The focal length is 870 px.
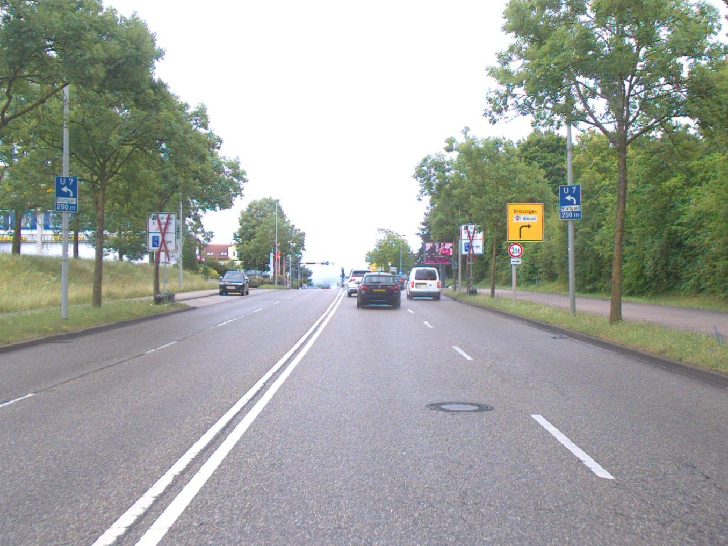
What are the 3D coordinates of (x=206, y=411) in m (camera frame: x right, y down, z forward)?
(-1.74, 1.46, 9.67)

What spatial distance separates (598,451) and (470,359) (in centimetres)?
765

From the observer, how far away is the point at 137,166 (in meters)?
33.7

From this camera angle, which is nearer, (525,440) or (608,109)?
(525,440)

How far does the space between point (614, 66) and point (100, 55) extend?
1118 centimetres

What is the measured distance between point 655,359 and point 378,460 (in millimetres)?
9741

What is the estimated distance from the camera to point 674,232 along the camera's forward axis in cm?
3862

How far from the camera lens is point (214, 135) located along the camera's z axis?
32.6m

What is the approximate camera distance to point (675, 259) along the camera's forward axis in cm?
3816

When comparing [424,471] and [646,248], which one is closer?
[424,471]

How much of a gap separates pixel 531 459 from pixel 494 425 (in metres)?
1.52

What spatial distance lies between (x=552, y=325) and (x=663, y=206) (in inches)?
780

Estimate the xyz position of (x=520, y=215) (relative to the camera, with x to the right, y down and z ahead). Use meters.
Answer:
(6.37, -2.24, 35.02)

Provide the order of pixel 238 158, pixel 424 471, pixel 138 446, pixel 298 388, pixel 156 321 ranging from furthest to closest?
pixel 238 158 > pixel 156 321 > pixel 298 388 > pixel 138 446 > pixel 424 471

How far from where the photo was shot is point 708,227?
112 ft

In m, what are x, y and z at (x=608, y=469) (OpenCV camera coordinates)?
(1.93, 1.48, 6.77)

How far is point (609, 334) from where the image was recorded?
1930cm

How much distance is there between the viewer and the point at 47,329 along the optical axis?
2251 centimetres

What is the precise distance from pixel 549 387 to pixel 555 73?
31.6 feet

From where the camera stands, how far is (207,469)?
6694 mm

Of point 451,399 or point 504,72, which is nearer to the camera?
point 451,399

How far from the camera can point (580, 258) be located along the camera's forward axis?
5097 cm

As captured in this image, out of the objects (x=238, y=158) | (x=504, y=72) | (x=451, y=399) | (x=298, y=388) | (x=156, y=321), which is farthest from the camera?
(x=238, y=158)
